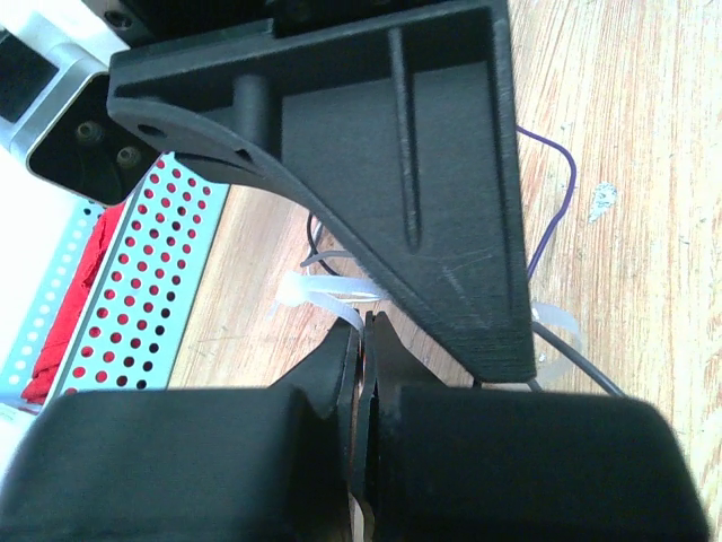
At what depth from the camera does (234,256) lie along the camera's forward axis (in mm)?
374

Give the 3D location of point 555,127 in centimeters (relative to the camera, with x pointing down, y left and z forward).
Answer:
(-6.9, -9.2, 20.7)

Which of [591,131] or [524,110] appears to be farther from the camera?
[524,110]

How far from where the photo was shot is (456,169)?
0.09 metres

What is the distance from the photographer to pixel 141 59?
10.0 cm

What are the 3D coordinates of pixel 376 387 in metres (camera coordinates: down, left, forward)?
(0.021, -0.003, 0.081)

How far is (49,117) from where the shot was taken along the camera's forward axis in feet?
0.40

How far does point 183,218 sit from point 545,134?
30.5 centimetres

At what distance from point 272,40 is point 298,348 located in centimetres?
20.7

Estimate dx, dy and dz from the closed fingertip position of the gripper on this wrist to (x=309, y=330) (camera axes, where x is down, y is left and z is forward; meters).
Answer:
(0.017, 0.026, 0.121)

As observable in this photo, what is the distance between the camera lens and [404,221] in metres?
0.09

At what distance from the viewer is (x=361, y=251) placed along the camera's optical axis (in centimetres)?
9.1

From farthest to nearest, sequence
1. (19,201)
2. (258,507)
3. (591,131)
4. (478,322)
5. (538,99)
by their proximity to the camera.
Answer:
(19,201) → (538,99) → (591,131) → (478,322) → (258,507)

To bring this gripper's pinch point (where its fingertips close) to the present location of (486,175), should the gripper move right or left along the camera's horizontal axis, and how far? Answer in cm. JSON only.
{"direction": "right", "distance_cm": 3.1}

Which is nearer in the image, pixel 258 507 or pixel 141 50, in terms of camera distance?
pixel 258 507

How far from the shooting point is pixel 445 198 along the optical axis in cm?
9.0

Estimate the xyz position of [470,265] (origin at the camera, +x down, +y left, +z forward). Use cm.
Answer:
(-0.1, -2.2, 8.9)

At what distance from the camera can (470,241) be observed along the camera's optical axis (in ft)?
0.29

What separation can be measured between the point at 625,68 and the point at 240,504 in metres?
0.23

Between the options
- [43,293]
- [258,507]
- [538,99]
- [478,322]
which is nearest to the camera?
[258,507]

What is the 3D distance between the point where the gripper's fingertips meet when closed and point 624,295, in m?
0.10

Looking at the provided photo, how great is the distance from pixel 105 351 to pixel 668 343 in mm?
349

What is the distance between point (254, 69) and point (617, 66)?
0.18m

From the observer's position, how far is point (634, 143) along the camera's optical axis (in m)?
0.18

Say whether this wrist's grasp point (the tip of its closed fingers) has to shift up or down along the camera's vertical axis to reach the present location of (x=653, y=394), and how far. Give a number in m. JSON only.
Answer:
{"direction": "down", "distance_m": 0.022}

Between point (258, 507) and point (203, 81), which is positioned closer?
point (258, 507)

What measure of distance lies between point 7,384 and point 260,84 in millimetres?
499
